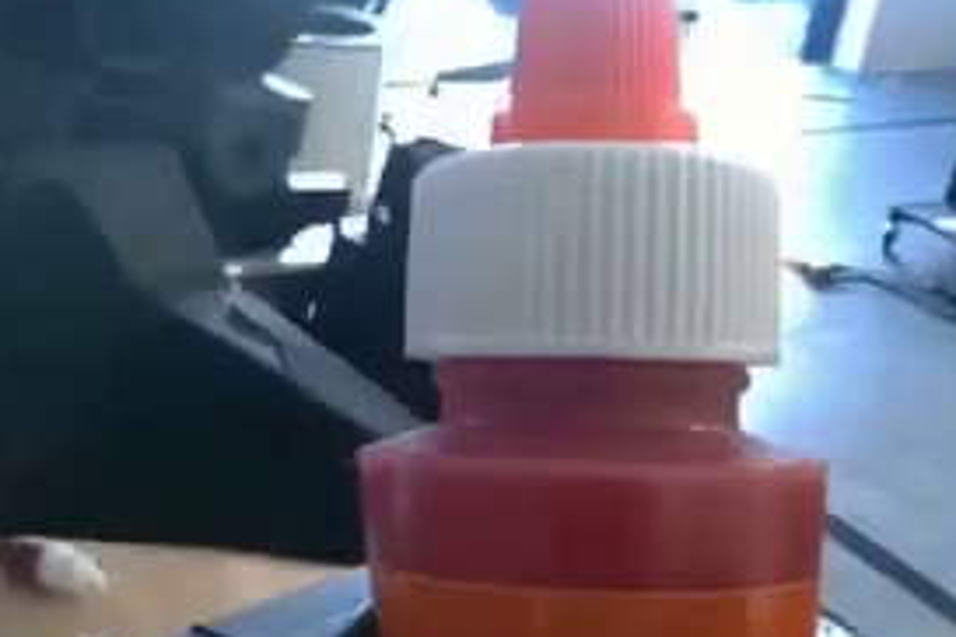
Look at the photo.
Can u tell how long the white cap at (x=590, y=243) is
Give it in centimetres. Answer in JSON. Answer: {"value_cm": 2.6}
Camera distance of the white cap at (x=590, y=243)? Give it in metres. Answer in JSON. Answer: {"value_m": 0.073}
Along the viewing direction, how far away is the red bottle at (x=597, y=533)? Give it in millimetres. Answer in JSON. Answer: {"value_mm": 69}
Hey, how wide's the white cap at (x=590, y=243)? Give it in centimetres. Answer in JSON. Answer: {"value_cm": 1.4}
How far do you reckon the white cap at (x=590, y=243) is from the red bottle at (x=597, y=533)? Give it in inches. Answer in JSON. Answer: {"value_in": 0.7}
